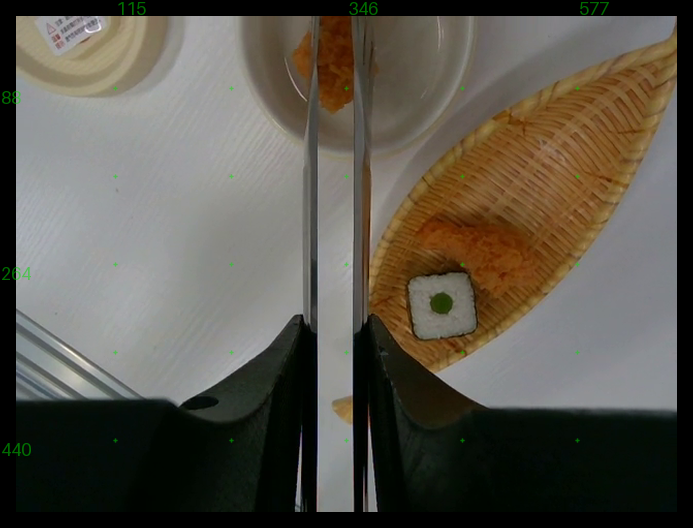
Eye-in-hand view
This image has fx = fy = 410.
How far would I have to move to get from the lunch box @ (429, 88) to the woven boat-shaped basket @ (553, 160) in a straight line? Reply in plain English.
That's roughly 8.4 cm.
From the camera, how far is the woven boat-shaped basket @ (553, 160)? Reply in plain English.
23.5 cm from the camera.
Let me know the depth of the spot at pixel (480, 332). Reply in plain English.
I'd estimate 26.8 cm.
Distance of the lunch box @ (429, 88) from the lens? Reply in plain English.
Somewhere near 23.0 cm.
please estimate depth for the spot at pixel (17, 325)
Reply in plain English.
Maybe 34.6 cm.
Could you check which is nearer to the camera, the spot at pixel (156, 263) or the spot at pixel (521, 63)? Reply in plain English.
The spot at pixel (521, 63), it seems.
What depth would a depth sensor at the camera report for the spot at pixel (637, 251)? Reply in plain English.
About 26.2 cm from the camera.
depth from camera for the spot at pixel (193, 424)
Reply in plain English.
It's about 4.0 cm away.
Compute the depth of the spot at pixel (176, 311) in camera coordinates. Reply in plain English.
Somewhere near 32.1 cm.
